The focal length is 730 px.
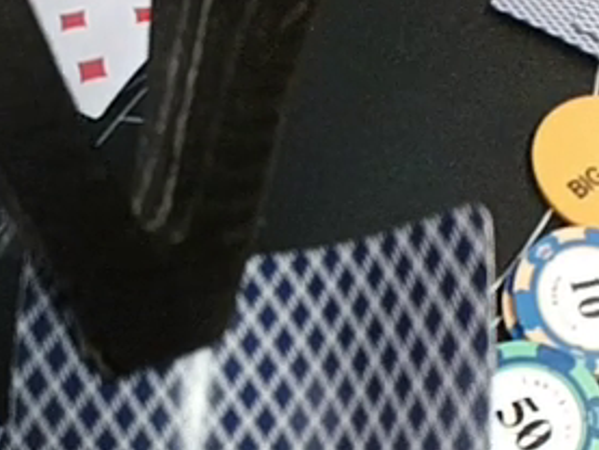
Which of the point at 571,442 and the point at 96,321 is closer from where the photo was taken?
the point at 96,321

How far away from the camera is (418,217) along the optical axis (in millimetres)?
198

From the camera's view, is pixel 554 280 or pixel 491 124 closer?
pixel 554 280

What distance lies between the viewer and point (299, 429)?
0.234 feet

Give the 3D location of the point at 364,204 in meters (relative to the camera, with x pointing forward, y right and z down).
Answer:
(0.202, 0.018, -0.006)

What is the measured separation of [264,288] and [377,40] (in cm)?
16.8

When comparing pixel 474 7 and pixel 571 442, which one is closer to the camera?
pixel 571 442

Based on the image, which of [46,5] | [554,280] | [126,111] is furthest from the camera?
[46,5]

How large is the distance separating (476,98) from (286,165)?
0.202 feet

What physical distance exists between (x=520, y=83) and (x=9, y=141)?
0.183 metres

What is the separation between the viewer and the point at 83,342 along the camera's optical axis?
0.075 m

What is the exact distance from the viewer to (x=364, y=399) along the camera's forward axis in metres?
0.070

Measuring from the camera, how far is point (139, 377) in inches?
3.07

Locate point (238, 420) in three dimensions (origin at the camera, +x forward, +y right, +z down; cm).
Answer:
(7.2, -0.6, 2.0)

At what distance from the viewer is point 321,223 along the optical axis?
201mm

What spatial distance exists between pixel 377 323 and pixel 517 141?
0.147 m

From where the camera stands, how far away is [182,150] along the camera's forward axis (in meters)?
0.082

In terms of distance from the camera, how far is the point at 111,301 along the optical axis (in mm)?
75

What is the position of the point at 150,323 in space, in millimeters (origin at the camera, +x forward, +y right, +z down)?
(78, -16, 11)

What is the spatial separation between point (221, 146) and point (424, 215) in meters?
0.126

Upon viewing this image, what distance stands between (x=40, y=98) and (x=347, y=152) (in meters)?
0.153

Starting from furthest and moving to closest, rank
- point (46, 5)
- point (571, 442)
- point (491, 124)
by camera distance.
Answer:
point (46, 5)
point (491, 124)
point (571, 442)

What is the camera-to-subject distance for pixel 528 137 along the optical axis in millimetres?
206
